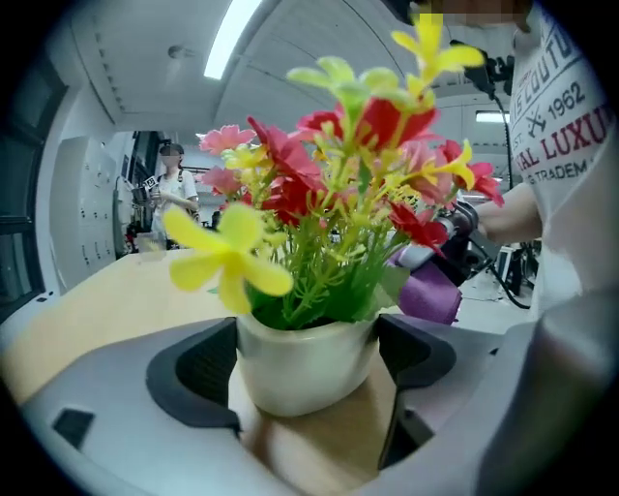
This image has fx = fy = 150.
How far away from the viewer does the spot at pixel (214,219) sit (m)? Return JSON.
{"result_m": 5.179}

